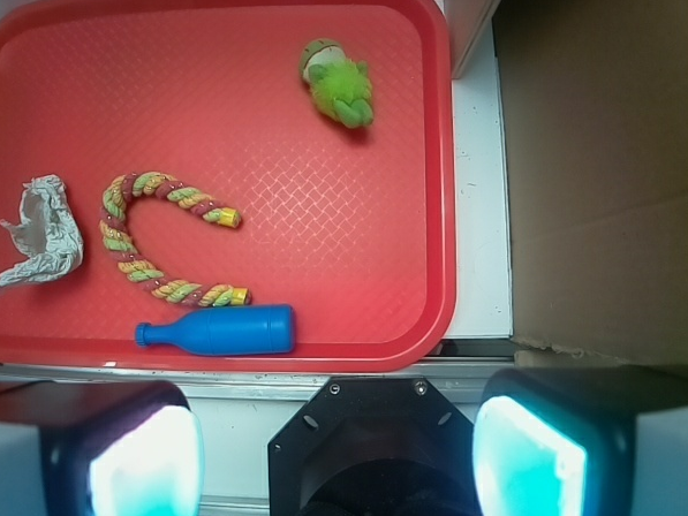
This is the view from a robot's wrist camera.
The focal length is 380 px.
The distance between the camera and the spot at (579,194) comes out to 21 centimetres.
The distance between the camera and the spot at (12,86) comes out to 29 centimetres.
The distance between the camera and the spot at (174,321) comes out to 27 centimetres.
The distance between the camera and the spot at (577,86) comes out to 21 centimetres.
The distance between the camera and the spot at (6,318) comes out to 27 centimetres.
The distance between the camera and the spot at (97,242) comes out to 27 centimetres.
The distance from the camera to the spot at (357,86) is 26 centimetres.
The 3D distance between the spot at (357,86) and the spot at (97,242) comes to 22 centimetres.
